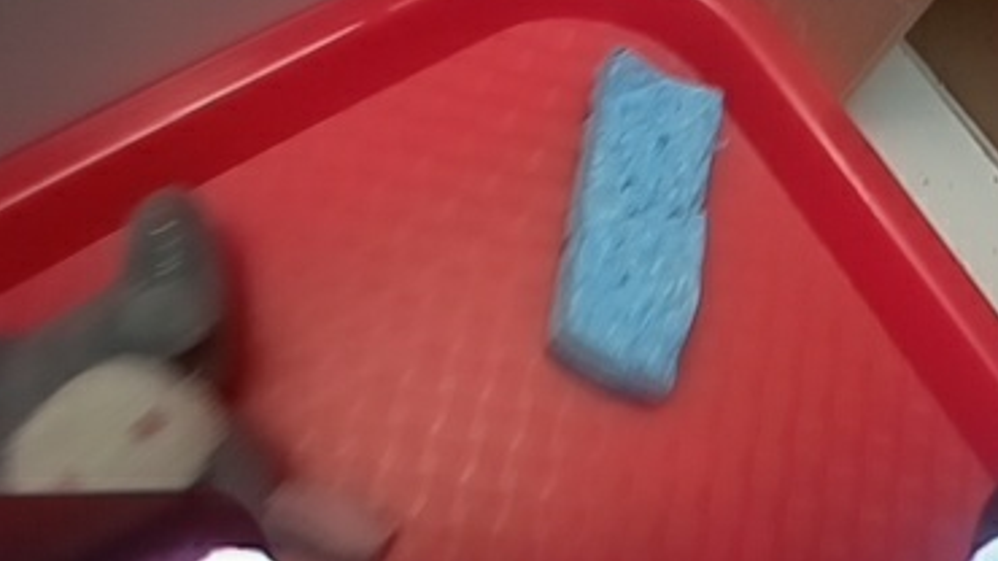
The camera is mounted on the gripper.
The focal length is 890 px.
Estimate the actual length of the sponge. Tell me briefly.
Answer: I'd guess 6.8 centimeters.
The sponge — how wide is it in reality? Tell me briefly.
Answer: That'd be about 2.8 centimeters.
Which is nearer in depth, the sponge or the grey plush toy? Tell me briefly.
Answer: The grey plush toy is closer.
